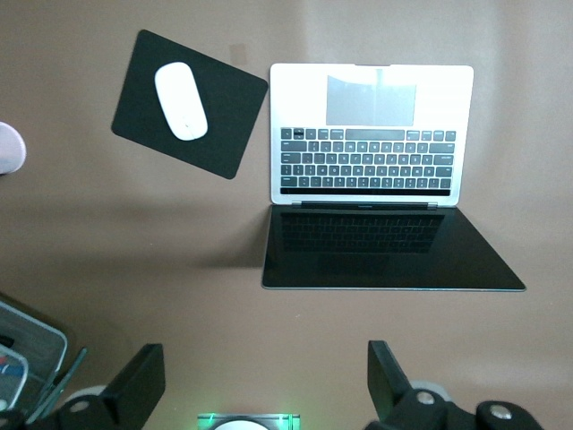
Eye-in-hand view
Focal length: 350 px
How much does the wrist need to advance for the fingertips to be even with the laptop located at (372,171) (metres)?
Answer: approximately 0.396 m
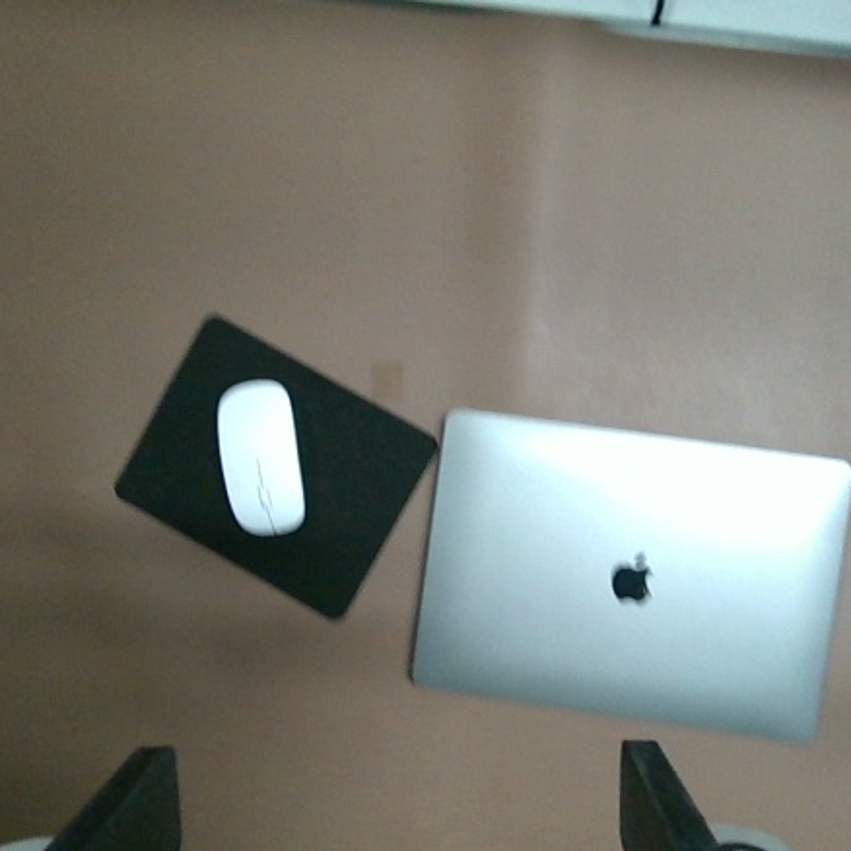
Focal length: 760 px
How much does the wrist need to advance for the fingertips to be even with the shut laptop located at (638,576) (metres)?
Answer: approximately 0.395 m
